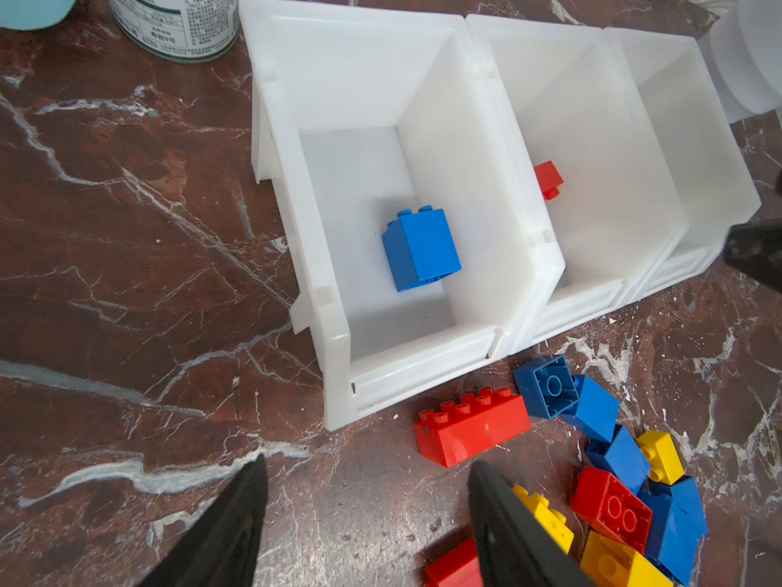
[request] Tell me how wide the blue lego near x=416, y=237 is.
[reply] 4 centimetres
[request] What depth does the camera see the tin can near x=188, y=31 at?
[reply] 19 centimetres
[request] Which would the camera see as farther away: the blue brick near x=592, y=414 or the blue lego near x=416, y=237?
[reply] the blue brick
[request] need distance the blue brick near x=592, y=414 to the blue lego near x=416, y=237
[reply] 19 centimetres
